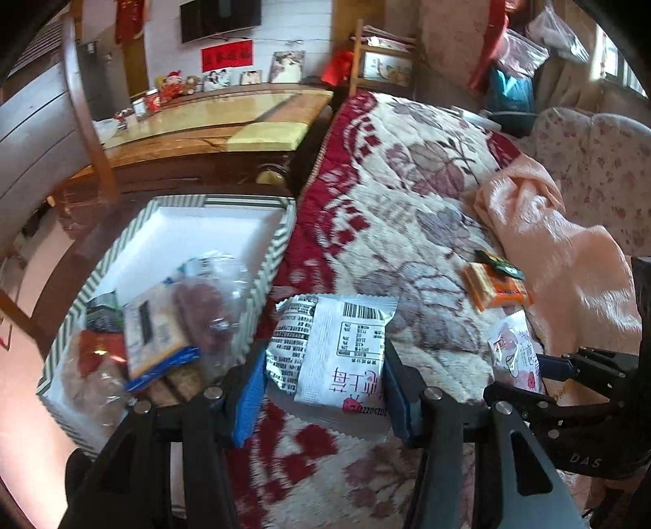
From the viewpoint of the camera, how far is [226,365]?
15.7 centimetres

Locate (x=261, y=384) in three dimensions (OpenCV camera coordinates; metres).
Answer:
(-0.025, 0.042, 0.093)

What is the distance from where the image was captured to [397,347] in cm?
22.0

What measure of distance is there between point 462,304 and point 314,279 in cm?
17.3

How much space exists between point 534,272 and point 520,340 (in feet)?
0.725

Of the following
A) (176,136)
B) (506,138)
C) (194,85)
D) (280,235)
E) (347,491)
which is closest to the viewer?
(347,491)

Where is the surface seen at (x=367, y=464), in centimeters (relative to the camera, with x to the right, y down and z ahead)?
(3.6, 14.5, 15.6)

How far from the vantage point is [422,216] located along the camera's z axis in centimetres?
35.6

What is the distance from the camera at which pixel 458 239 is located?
0.338 m

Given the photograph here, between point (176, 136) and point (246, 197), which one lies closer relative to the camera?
point (246, 197)

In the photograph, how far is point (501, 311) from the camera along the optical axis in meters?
0.260

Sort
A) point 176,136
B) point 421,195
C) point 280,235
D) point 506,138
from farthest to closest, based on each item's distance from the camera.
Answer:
1. point 176,136
2. point 506,138
3. point 421,195
4. point 280,235

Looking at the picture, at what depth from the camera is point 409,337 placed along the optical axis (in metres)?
0.222

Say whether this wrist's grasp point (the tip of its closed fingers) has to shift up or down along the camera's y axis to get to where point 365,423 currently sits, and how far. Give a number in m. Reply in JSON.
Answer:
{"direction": "down", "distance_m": 0.026}

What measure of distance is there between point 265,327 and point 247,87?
185.4 cm

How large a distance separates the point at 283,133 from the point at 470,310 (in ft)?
1.754

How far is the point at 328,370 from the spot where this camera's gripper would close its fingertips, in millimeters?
32

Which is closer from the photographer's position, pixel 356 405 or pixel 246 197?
pixel 356 405

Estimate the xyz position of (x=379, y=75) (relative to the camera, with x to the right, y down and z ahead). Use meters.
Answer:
(0.320, -1.139, 1.018)

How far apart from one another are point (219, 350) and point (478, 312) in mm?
271

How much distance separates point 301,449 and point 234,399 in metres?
0.134

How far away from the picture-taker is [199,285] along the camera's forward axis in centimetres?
18.5

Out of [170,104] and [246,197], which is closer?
[246,197]

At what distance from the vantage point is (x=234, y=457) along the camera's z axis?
0.510 feet

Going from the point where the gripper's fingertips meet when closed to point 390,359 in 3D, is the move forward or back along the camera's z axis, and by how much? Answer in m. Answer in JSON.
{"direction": "back", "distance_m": 0.032}

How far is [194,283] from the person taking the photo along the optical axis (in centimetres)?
18.5

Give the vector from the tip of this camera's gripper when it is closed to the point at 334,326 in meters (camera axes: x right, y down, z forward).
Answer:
(0.006, -0.014, -0.020)
